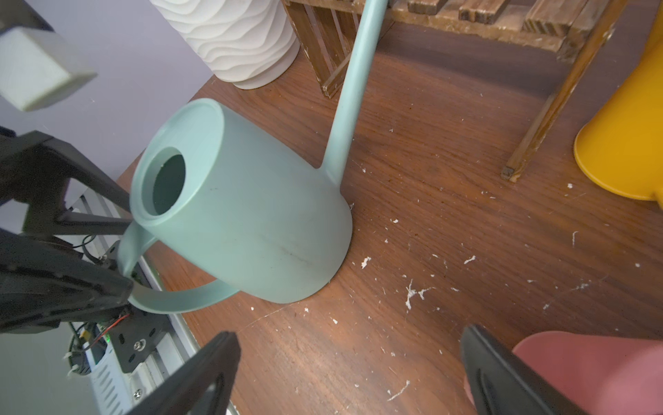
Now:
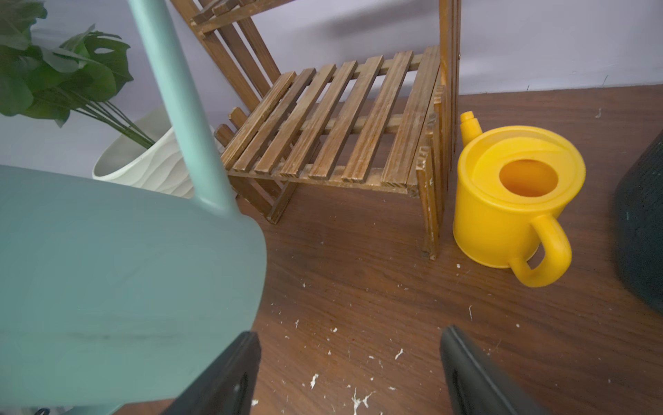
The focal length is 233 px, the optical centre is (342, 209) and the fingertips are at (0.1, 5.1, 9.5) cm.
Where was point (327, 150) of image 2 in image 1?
out of view
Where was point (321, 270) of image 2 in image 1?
[387, 159]
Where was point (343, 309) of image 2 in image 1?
[408, 203]
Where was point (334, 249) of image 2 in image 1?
[406, 140]
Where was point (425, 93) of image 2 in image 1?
out of view
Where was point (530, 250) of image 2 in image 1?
out of view
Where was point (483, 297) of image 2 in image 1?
[596, 226]
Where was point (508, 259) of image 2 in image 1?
[655, 189]
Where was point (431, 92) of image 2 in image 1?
out of view
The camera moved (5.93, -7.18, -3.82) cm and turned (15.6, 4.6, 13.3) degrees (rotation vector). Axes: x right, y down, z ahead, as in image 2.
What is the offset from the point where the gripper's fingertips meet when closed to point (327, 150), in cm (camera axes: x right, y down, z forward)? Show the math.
Match in image 1: out of view, so can't triangulate
Depth by eye ~ 24.7 cm
Right of the camera ~ -1.6 cm
Down from the camera ~ -5.8 cm
From the fingertips = (right, down, depth) - fingertips = (-1.6, -5.8, 24.7) - (0.1, 5.1, 9.5) = (-1.7, -10.9, 15.2) cm
If I closed now, would that point be between the fingertips? no
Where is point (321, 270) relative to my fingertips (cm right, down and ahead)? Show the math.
Match in image 1: (387, 159)
Lens distortion: small, but non-square pixels can throw off triangulation
Depth by eye ~ 35.0 cm
Right of the camera ~ -3.2 cm
Down from the camera ~ 8.7 cm
From the fingertips = (right, down, depth) - fingertips = (-3.2, 8.7, 35.0) - (0.1, 5.1, 9.5) = (-3.3, 3.6, 25.5) cm
If I closed now, would that point be between the fingertips? no
